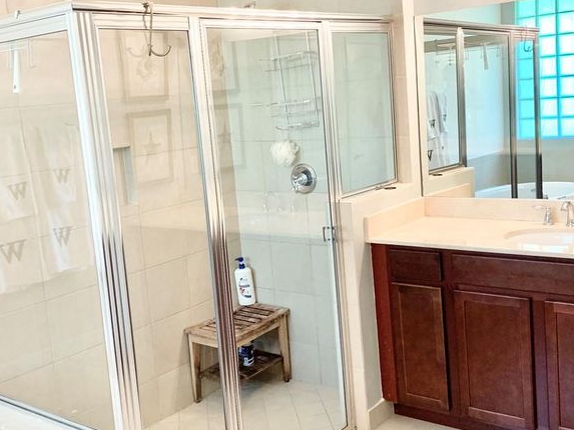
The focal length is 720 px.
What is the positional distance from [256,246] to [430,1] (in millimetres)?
1416

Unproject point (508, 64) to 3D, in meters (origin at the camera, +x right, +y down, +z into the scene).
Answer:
(0.96, -0.66, 3.11)

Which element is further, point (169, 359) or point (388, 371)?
point (388, 371)

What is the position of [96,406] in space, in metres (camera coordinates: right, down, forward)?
(-0.63, 0.63, 2.39)

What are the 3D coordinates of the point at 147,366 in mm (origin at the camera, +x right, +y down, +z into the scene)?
(-462, 503, 2395)

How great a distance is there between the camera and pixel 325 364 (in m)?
3.13

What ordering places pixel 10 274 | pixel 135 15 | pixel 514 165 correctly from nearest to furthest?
pixel 135 15, pixel 10 274, pixel 514 165

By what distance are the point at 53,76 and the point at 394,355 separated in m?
1.87

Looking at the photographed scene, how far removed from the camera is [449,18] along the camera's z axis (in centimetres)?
323

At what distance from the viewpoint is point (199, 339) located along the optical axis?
2634 mm

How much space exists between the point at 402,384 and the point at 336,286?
54 cm

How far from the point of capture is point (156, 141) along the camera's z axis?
245cm

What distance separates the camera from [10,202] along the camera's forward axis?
2.58m

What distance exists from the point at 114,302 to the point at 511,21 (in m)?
2.03

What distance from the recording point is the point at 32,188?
248cm

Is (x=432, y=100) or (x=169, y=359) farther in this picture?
(x=432, y=100)

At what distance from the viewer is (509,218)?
3.23m

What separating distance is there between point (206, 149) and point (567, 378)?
1604 millimetres

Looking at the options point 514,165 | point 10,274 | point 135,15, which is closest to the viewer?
point 135,15

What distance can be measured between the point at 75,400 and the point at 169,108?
3.47ft

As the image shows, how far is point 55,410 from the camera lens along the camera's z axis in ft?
8.38

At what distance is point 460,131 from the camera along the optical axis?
10.9 ft
